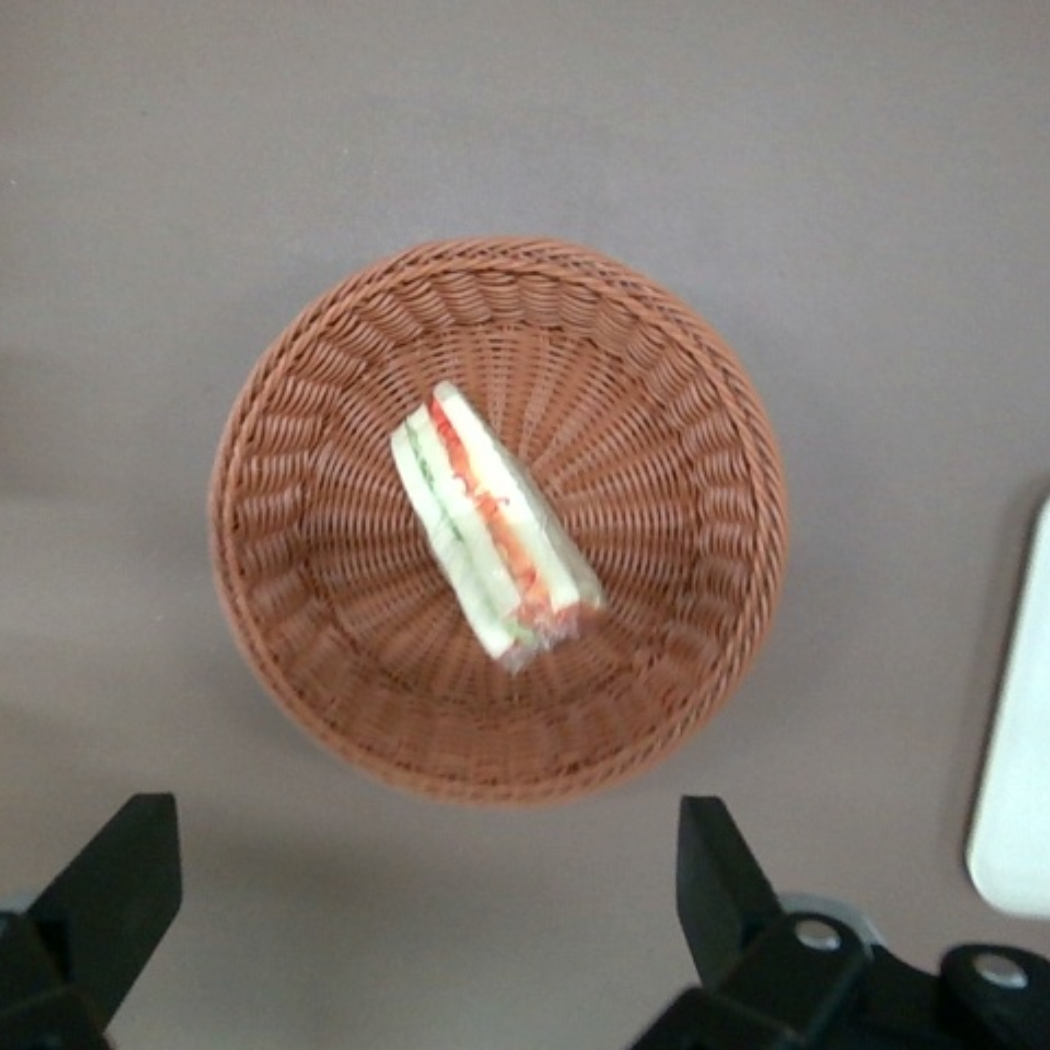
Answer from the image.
Of the basket and the sandwich, nearest the camera position is the sandwich.
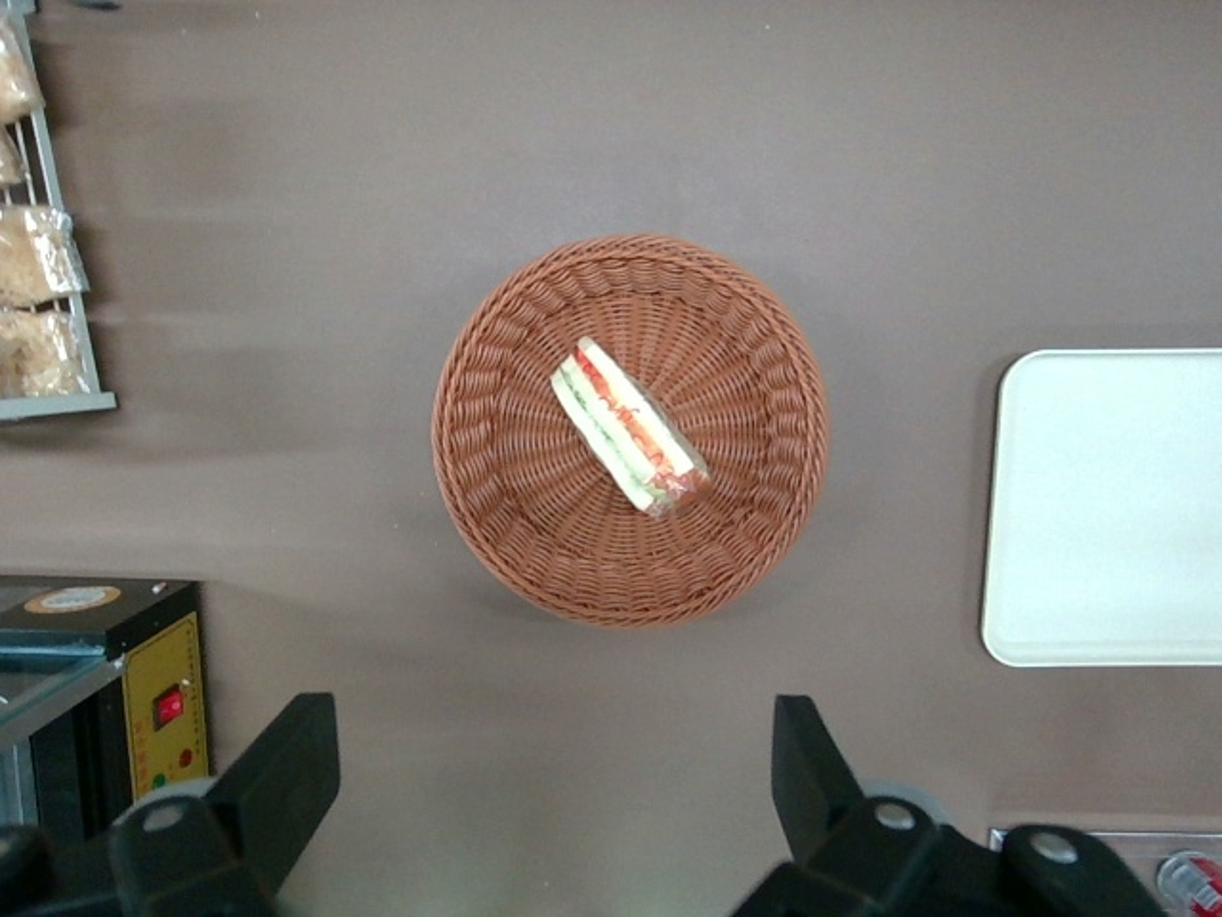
Of the sandwich and the round reddish-brown wicker basket, nearest the camera position is the sandwich.
